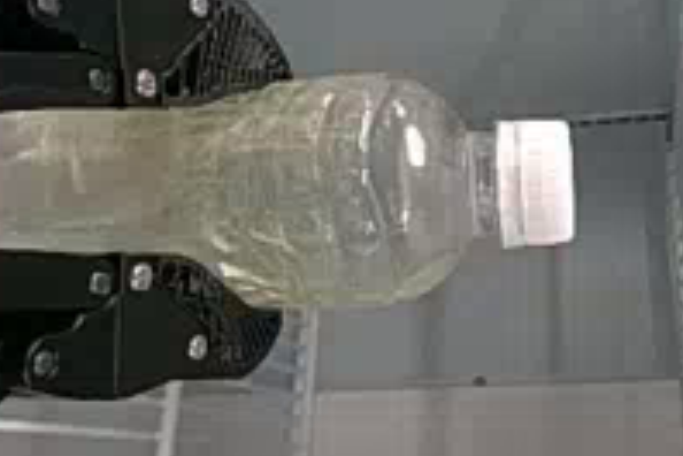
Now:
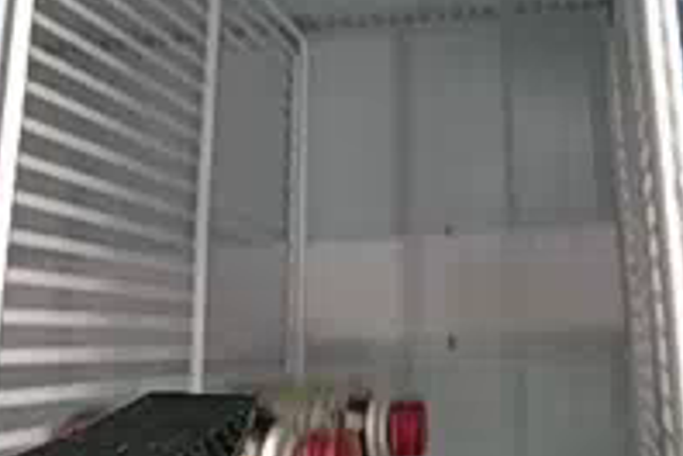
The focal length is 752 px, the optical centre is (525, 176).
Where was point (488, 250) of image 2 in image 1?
[525, 405]
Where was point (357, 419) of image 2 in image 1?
out of view
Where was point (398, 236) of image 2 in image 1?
[421, 384]
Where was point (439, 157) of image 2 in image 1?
[472, 291]
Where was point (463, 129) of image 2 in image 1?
[500, 259]
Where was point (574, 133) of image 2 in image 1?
[628, 265]
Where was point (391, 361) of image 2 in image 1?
out of view
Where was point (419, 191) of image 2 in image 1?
[447, 331]
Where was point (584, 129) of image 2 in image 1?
[640, 261]
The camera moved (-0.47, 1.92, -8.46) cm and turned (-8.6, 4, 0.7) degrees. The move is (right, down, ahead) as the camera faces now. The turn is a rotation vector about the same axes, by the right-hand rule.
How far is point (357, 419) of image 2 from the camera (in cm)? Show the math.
Same point in image 1: out of view, so can't triangulate
Depth by eye ≈ 44.6 cm
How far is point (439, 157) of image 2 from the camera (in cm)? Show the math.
Same point in image 1: (472, 291)
Lens distortion: small
Corrected for the turn = (472, 291) rotated by (8.6, -4, -0.7) degrees = (420, 179)
Disparity in y = 179 - 157 = 22 px
Pixels from centre = 179 - 176 = 3 px
Depth = (focal length · move down - pixels from centre · move ahead) / disparity = (752 · 1.92 - 3 · (-8.46)) / 22 = (1443.84 - (-25.38)) / 22 = 1469.22 / 22 = 66.8 cm
